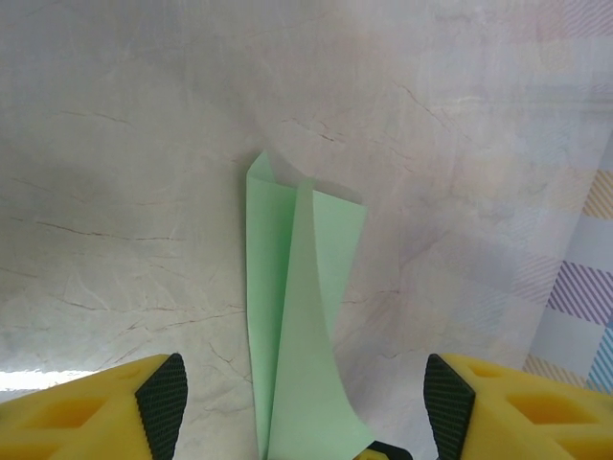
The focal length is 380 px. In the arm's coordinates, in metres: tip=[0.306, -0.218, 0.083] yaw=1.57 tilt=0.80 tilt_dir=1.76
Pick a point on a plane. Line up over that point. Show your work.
Plane: at (298, 307)
Spot straight below the gripper: (175, 289)
Gap right in the picture: about 0.052 m
Gap up in the picture: about -0.024 m
Picture right, in the arm's axes = (cos(yaw), sin(yaw)) = (cos(1.57), sin(1.57)) = (0.001, 1.000)
Picture up, in the arm's axes = (-sin(yaw), cos(yaw)) = (-1.000, 0.001)
Move = gap right * picture right + gap up * picture up = 0.052 * (0.001, 1.000) + (-0.024) * (-1.000, 0.001) = (0.024, 0.052) m
Goal = tip + move = (0.306, -0.218) + (0.024, 0.052) = (0.330, -0.166) m
Length of the move = sqrt(0.024^2 + 0.052^2) = 0.057 m
Lined up already (within 0.02 m)? 0.057 >= 0.02, so no
